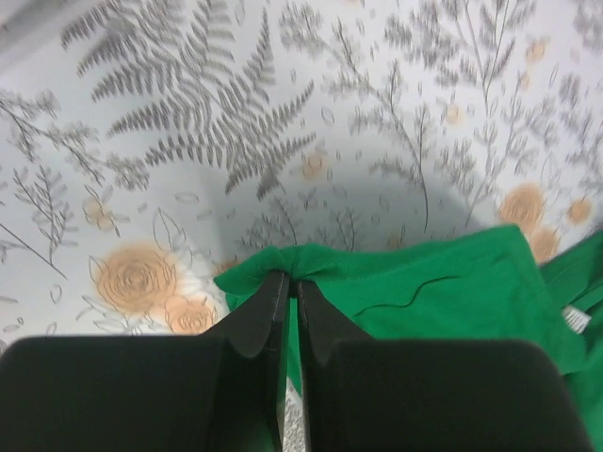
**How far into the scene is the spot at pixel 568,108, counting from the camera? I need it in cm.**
About 25 cm

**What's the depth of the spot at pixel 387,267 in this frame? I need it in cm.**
About 22 cm

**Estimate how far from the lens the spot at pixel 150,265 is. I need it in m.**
About 0.21 m

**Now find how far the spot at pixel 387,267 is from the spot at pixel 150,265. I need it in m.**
About 0.14 m

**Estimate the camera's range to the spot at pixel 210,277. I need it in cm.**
About 22 cm

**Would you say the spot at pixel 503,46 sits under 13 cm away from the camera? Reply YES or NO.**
NO

